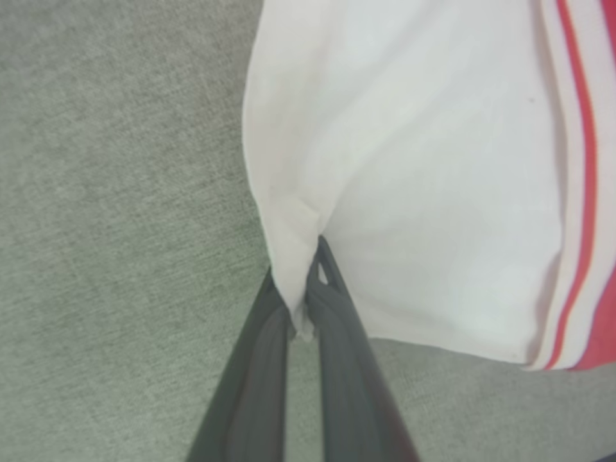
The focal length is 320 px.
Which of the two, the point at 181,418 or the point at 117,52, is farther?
the point at 181,418

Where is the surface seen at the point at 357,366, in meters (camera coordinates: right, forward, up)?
(0.010, 0.063, -0.027)

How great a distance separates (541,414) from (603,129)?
11.7 cm

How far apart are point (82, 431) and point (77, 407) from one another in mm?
12

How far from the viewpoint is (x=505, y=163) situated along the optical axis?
10.1 cm

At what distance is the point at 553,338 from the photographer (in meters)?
0.117

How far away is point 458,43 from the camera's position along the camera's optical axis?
0.303 feet

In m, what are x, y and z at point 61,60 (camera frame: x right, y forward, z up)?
(-0.076, 0.094, 0.053)

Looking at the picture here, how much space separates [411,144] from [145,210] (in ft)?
0.289

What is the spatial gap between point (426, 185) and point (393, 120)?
2.3cm

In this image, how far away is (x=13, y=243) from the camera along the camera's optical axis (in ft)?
0.346

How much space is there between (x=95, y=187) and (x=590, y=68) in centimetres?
16.6

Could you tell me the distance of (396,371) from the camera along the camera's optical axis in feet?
0.388

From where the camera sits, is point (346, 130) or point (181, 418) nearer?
point (346, 130)

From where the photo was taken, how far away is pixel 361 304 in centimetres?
10.9

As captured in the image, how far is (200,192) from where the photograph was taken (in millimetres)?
101

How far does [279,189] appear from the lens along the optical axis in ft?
0.318

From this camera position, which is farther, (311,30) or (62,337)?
(62,337)

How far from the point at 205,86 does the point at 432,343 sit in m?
0.118

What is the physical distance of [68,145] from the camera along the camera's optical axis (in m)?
0.099

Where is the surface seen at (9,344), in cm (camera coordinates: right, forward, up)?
(-10.9, 11.4, -4.2)
